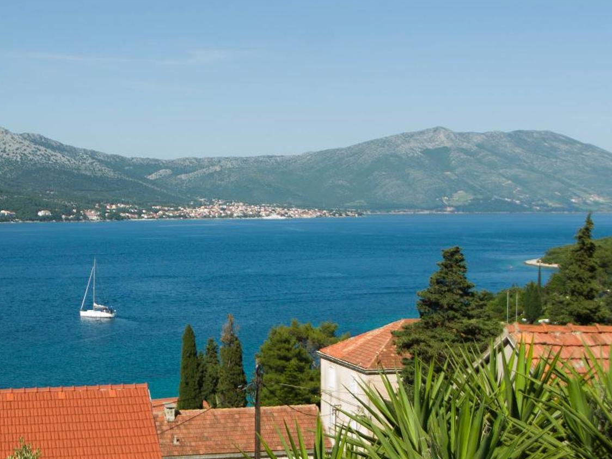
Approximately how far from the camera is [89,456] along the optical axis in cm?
1709

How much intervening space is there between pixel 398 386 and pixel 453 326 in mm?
20259

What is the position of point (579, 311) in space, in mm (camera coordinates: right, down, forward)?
(8980, 2727, 29615)

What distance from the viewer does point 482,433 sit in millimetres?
4914

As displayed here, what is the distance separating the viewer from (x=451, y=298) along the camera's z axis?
2627 centimetres

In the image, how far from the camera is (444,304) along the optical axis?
85.9 ft

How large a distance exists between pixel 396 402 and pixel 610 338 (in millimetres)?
3688

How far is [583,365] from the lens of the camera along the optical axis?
738 centimetres

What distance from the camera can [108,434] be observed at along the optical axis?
17781 mm

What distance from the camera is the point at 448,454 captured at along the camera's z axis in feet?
14.5

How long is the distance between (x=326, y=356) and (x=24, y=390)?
36.9ft

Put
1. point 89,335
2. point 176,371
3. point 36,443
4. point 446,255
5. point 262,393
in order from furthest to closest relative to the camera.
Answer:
point 89,335, point 176,371, point 262,393, point 446,255, point 36,443

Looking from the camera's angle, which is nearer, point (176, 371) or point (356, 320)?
point (176, 371)

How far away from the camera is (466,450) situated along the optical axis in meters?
4.38

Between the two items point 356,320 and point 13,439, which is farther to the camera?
point 356,320

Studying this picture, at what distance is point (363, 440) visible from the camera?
21.3 ft

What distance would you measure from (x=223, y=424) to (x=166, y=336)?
168ft

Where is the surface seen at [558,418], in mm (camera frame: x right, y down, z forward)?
(1558, 1181, 5522)

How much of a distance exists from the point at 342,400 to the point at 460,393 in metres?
20.8

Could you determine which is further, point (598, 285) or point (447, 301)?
point (598, 285)

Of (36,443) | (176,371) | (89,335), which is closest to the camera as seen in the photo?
(36,443)

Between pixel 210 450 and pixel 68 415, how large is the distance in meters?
4.31

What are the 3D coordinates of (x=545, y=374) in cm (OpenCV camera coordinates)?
(167, 102, 625)
